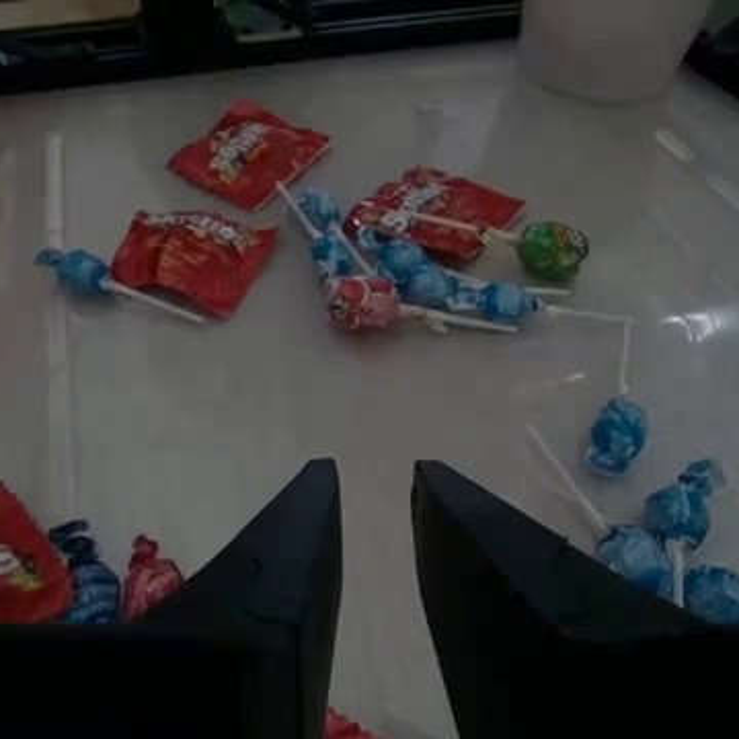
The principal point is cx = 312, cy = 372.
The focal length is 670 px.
Operator: How far is the blue-wrapped lollipop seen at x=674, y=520 from the fingertips along the camera's axes (x right, y down, z forward)? Express x, y, z in inches as the signed offset from the fingertips to it.
Robot: [4.4, 1.3, 4.7]
Operator: Tell me where the small red candy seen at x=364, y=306 is, measured from the fingertips: x, y, z in inches, camera axes x right, y down, z forward.
Robot: [0.4, -1.9, 7.2]
Operator: Assuming camera axes x right, y down, z forward, what's the position vector of the green sweet with respect to the gripper fingertips, in inches?
Robot: [4.1, -3.2, 8.3]
